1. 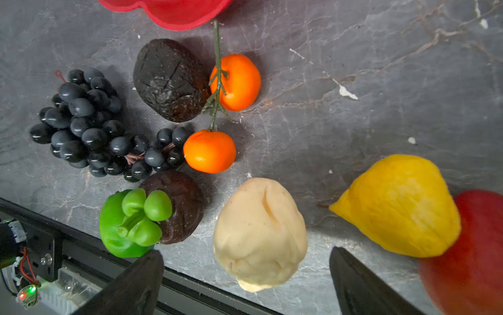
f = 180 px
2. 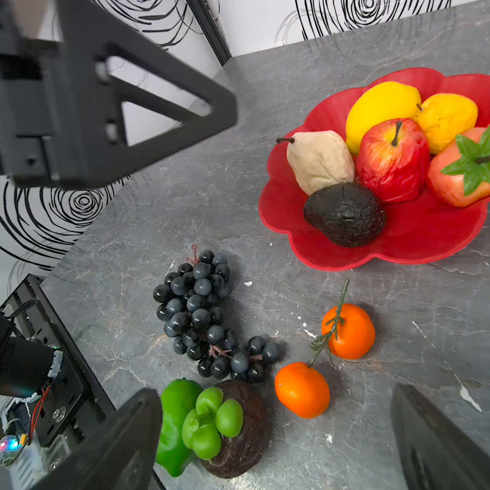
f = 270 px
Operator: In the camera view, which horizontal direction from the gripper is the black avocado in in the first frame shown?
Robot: left
